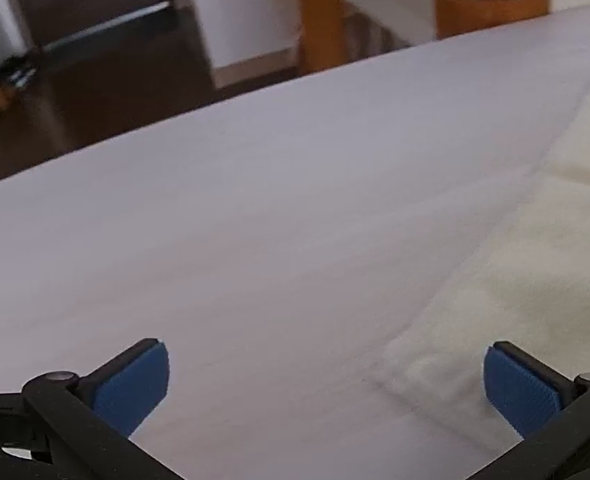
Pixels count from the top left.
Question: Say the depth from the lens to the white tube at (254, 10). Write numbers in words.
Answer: not in the image

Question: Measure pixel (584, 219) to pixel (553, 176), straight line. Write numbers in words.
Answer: four centimetres

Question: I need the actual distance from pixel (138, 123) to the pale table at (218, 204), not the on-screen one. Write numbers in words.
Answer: one hundred seventy-three centimetres

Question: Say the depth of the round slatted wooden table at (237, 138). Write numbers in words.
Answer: round slatted wooden table not found

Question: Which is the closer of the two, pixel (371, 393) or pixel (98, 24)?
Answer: pixel (371, 393)

